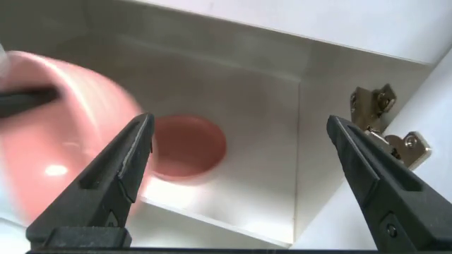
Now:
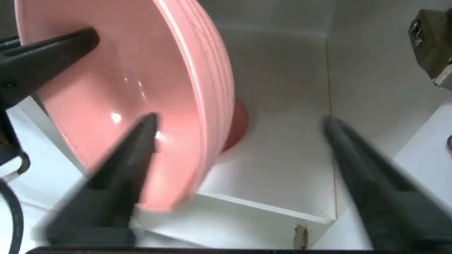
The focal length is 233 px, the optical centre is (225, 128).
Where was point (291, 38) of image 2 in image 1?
[269, 79]
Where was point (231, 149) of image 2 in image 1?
[203, 174]
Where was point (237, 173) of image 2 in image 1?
[210, 196]
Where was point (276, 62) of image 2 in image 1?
[254, 99]
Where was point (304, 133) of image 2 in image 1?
[272, 166]
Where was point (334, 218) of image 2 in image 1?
[292, 241]
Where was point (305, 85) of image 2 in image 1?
[277, 122]
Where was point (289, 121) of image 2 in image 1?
[261, 153]
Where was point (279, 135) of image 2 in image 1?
[250, 165]
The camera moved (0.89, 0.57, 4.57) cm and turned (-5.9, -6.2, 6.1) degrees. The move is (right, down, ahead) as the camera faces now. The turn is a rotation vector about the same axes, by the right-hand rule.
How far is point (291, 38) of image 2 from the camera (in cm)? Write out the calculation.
Same point in image 1: (269, 79)
Lens distortion: small
Corrected for the turn = (269, 79) rotated by (5.9, 6.2, -6.1) degrees = (290, 46)
Parallax in y = 46 − 38 = 8 px, too small to triangulate
Depth ≈ 59.7 cm
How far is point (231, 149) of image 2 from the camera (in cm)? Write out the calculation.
Same point in image 1: (203, 174)
Lens distortion: small
Corrected for the turn = (203, 174) rotated by (5.9, 6.2, -6.1) degrees = (232, 150)
Parallax in x = 232 − 231 = 1 px, too small to triangulate
Depth ≈ 38.9 cm
